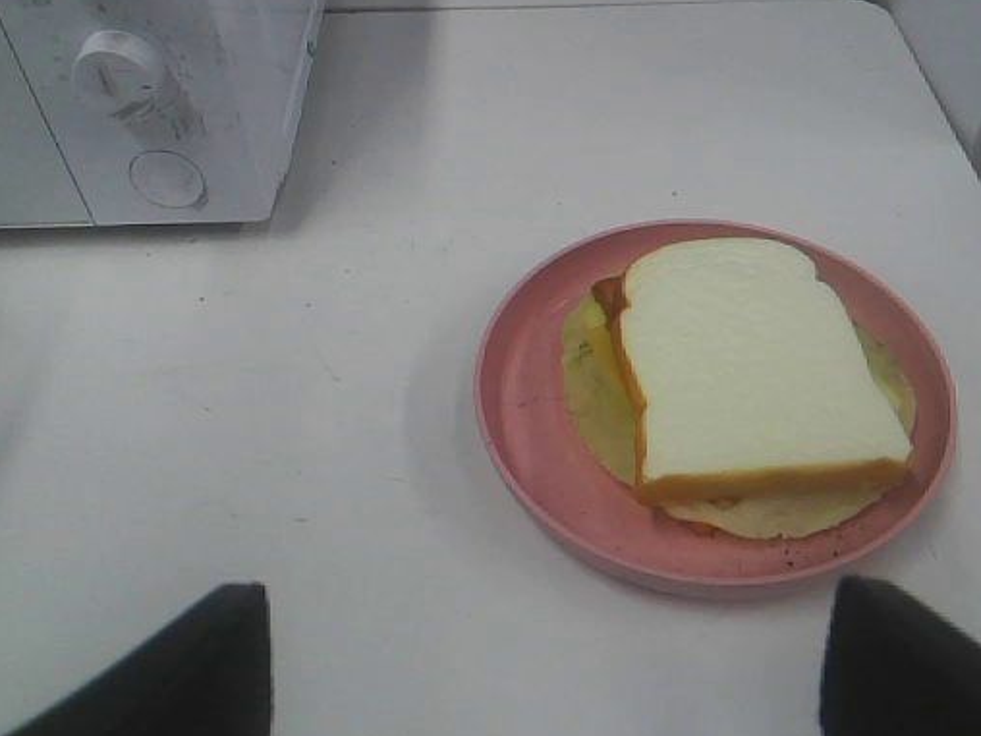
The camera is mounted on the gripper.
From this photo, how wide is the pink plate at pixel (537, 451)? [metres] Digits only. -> 0.208
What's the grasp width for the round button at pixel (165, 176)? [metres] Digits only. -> 0.036
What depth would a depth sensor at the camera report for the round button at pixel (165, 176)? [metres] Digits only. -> 0.489
